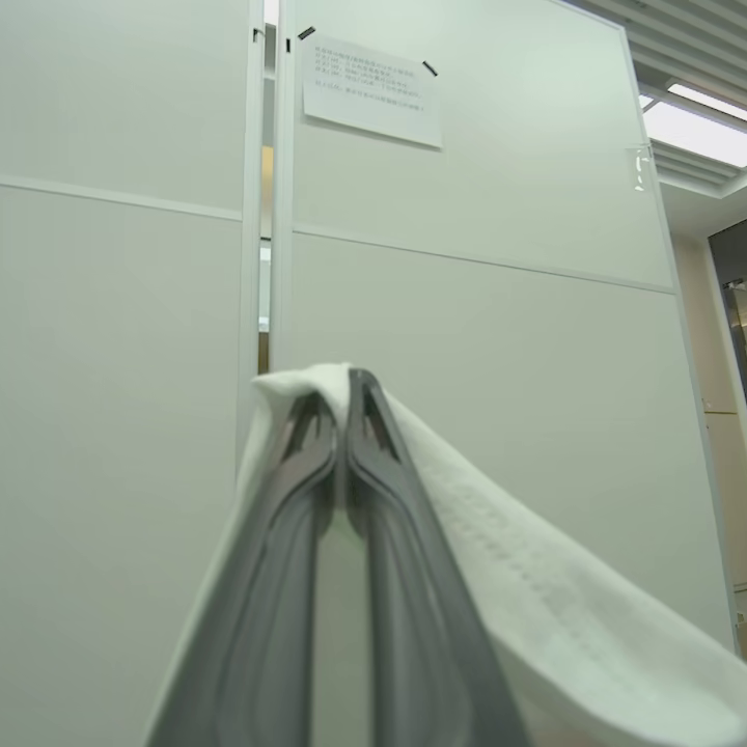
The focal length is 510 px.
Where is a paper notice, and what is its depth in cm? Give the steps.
Position in the image: (370, 92)
Endpoints: (297, 69), (435, 107)
Size in pixels = √((435 − 297)² + (107 − 69)²) = 143 px
Real size ≈ 30.5 cm
Depth = focal length × real size / size in pixels = 510 × 30.5 / 143 = 108.8 cm
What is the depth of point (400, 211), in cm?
98.0
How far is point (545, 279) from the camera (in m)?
1.070
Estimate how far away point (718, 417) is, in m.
3.621
